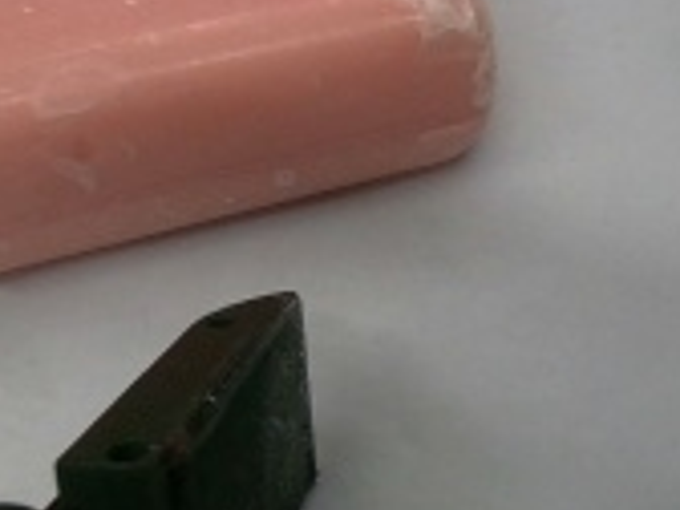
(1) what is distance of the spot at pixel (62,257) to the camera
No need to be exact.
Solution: 0.13 metres.
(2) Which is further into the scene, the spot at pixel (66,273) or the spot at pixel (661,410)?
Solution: The spot at pixel (66,273).
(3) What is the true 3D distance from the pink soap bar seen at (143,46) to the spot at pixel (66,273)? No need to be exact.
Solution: 0.04 metres.
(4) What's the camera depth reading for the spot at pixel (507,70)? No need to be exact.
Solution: 0.14 metres.
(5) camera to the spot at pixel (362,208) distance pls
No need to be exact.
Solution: 0.13 metres.
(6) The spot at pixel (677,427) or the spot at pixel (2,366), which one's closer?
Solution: The spot at pixel (677,427).
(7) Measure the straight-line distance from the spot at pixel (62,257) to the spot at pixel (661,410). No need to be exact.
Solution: 0.08 metres.
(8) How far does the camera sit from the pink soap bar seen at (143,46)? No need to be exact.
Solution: 0.11 metres.
